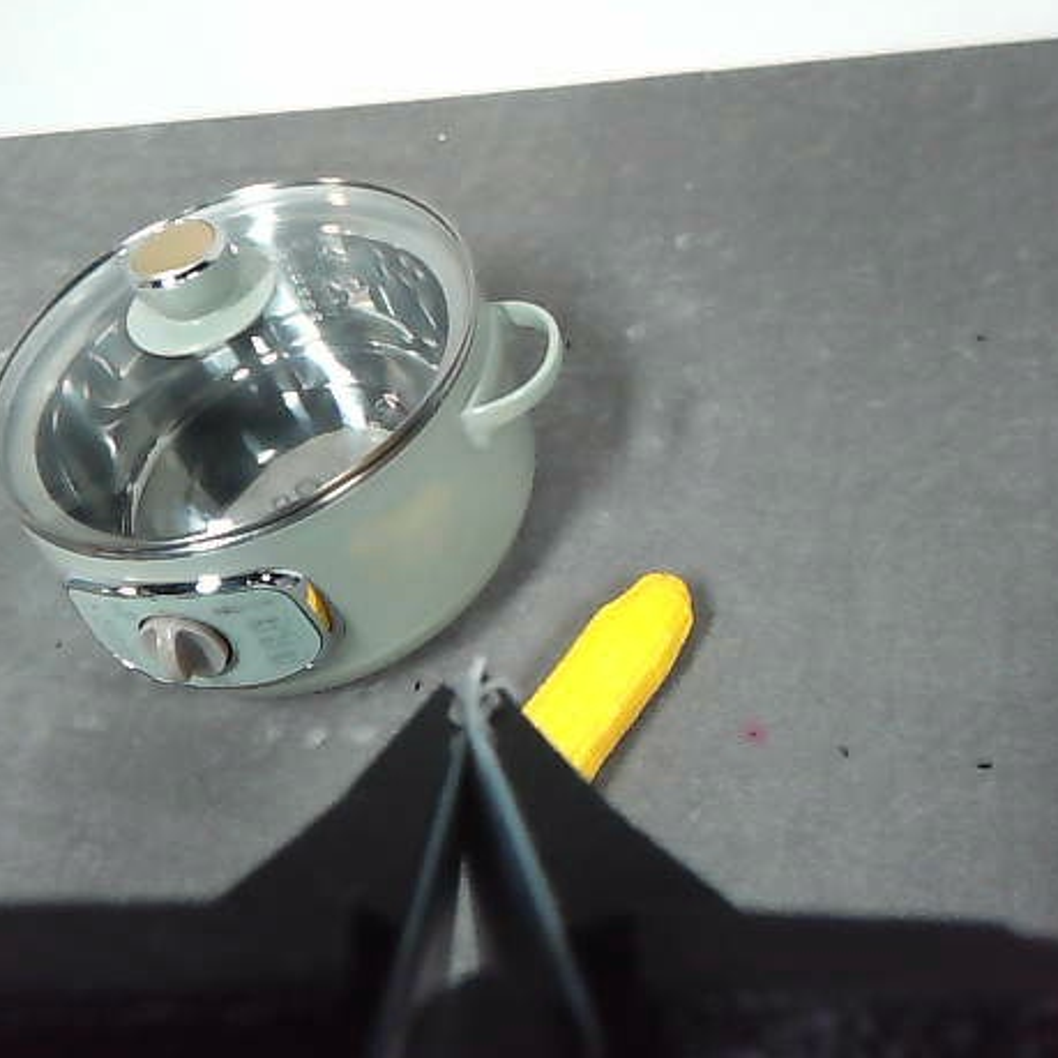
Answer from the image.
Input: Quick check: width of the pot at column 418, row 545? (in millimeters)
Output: It's about 222 mm across.
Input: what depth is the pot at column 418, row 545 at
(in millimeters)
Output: 450 mm.
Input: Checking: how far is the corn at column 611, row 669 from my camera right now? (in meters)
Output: That's 0.443 m.
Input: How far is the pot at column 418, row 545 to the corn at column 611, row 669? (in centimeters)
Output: About 9.9 cm.
